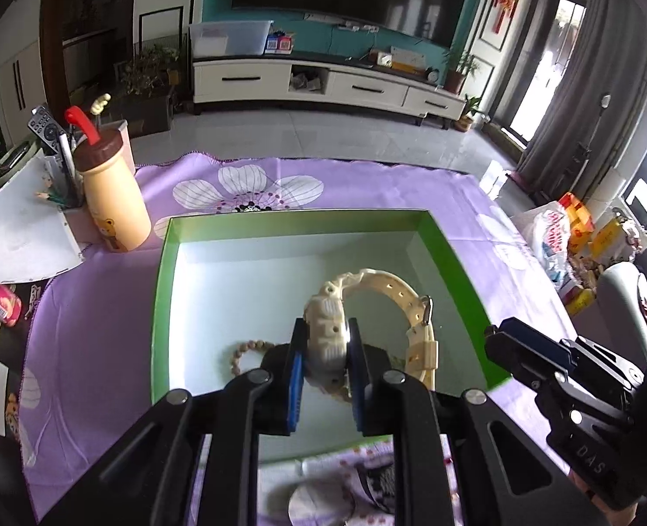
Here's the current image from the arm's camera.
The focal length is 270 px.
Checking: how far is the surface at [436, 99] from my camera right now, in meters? Approximately 1.656 m
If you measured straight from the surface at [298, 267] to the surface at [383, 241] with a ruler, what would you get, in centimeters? Approximately 10.6 cm
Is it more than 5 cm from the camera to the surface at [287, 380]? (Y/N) Y
